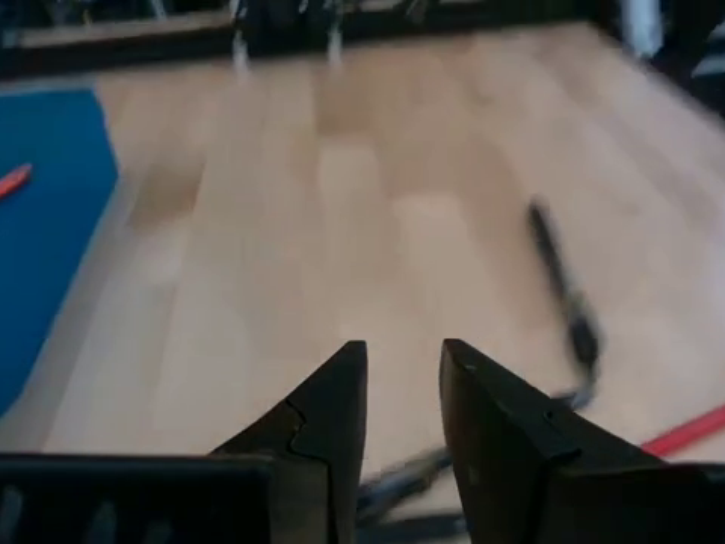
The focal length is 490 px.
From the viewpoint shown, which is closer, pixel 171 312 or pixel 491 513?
pixel 491 513

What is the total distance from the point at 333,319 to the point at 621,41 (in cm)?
48.3

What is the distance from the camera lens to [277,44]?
0.55 m

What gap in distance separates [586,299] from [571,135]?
18.4 cm

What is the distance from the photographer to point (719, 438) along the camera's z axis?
8.16 inches

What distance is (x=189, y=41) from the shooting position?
22.20 inches

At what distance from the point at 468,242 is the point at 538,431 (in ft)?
0.82

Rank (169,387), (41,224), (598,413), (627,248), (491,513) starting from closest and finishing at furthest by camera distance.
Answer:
(491,513), (598,413), (169,387), (41,224), (627,248)

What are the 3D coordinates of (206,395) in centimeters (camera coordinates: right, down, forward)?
(-7.7, 6.1, 23.9)

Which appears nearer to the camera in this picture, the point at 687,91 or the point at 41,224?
the point at 41,224

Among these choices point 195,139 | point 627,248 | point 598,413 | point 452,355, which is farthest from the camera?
point 195,139

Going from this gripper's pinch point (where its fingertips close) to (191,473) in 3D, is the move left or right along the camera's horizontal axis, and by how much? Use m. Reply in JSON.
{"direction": "left", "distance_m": 0.022}

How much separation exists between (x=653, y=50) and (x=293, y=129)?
379 mm

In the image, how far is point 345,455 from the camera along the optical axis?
0.213 ft

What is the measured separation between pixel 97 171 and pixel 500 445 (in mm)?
356

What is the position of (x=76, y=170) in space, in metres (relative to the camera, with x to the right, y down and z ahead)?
(-0.181, -0.064, 0.306)

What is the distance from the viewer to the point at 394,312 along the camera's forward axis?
0.27 meters

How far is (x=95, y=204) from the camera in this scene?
1.125 ft

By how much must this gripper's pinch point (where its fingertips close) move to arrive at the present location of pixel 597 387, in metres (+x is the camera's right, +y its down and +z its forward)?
(0.101, 0.034, 0.119)

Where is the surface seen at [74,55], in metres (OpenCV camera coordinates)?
(-0.332, -0.249, 0.559)

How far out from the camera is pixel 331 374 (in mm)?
84

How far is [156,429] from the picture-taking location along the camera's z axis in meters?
0.23

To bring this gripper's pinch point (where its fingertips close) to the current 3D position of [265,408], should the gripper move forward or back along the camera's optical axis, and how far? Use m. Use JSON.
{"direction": "forward", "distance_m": 0.122}

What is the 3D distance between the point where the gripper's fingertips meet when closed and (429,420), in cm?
12.4

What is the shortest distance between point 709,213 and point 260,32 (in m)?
0.47

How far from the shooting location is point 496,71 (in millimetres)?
492

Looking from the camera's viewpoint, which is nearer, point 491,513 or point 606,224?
point 491,513
